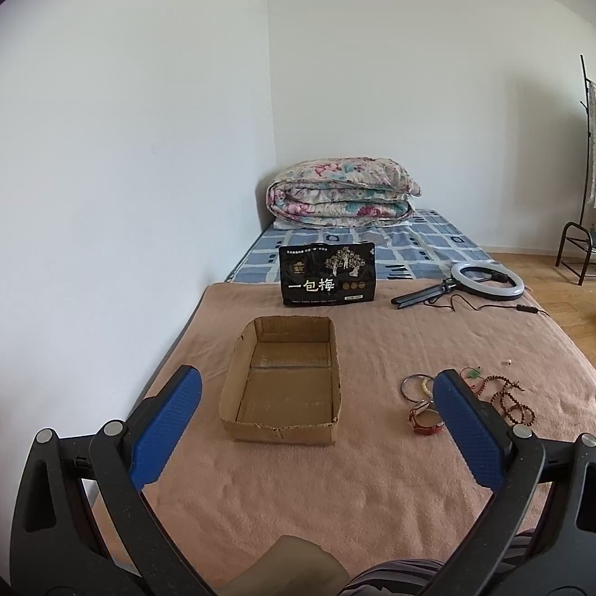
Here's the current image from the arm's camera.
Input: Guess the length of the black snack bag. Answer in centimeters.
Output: ~23.0 centimeters
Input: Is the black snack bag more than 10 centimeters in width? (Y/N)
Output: Y
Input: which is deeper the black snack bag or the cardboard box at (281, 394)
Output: The black snack bag
